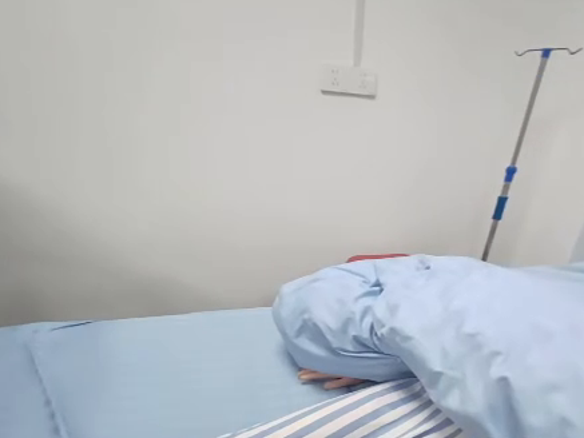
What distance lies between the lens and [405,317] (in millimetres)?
531

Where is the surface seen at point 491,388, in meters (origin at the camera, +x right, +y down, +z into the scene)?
(0.204, 0.226, 0.361)

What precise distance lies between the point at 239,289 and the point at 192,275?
0.494ft

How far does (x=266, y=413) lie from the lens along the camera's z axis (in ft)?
2.14

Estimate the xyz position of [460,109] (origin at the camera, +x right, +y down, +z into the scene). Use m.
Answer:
(0.530, -0.435, 1.408)

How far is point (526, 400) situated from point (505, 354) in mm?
75

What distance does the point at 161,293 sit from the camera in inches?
54.35

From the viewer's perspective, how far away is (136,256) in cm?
137.9

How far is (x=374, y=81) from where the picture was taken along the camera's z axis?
1.47 metres

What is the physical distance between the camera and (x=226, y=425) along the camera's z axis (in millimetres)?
630

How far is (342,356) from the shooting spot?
0.65 metres

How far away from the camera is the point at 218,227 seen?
1.37 meters

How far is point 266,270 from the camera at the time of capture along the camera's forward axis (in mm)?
1363

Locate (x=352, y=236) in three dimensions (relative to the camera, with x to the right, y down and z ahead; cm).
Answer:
(19.6, 7.7, 138.5)
